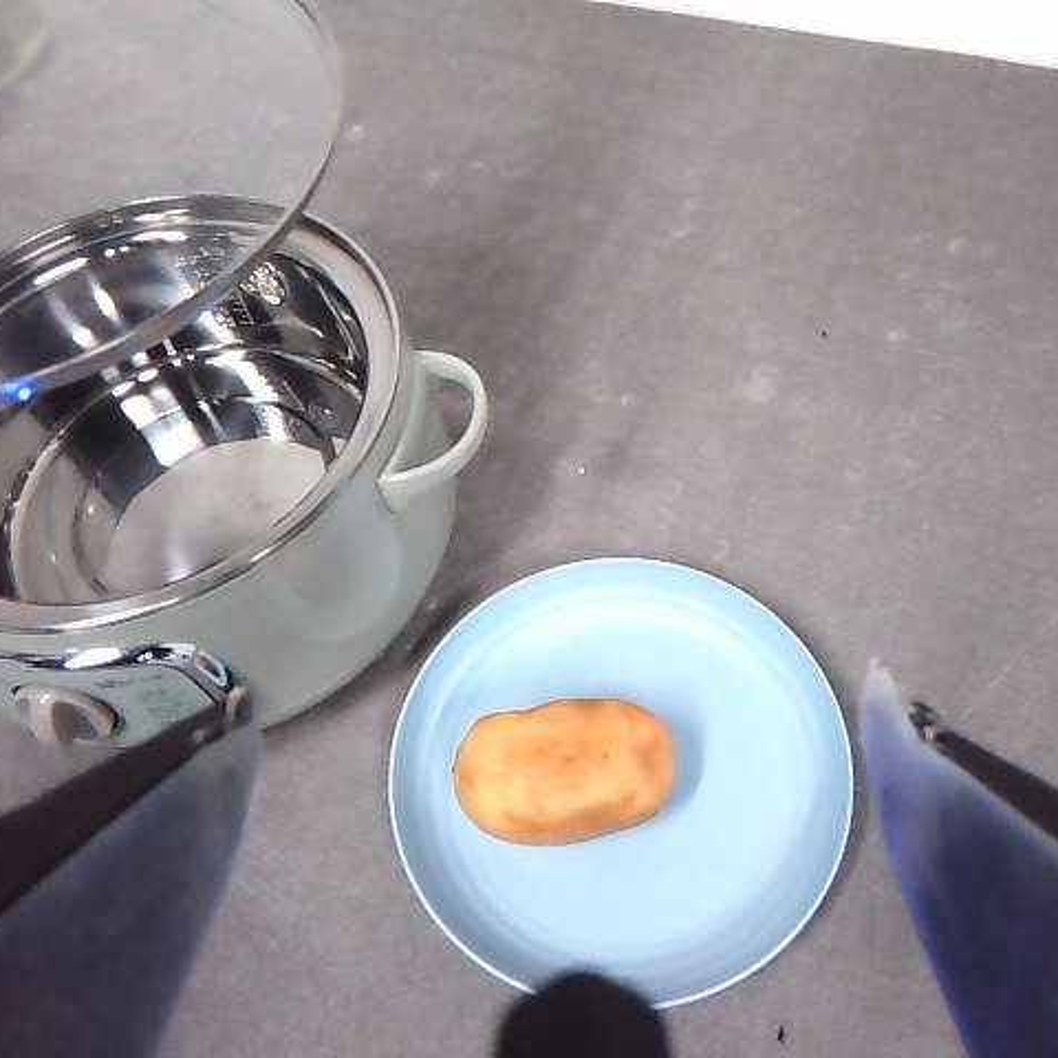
Lengthwise, the potato comes in at around 0.090 m.
The real width of the potato is roughly 0.057 m.
The true width of the light-blue plate is 0.199 m.
